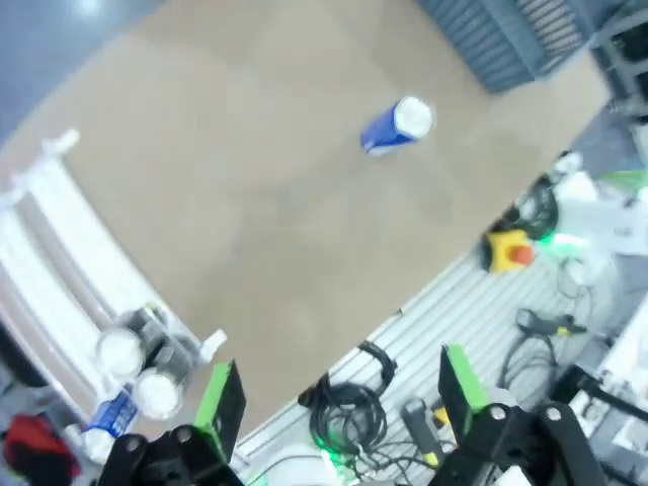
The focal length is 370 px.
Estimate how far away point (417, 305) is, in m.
0.69
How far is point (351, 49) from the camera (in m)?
0.48
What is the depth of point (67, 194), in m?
0.41
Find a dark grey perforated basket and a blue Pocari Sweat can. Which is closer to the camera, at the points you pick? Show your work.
Dark grey perforated basket: at (516, 30), depth ≈ 53.0 cm
Blue Pocari Sweat can: at (408, 120), depth ≈ 38.2 cm
Comparison: 38.2 < 53.0
Answer: blue Pocari Sweat can
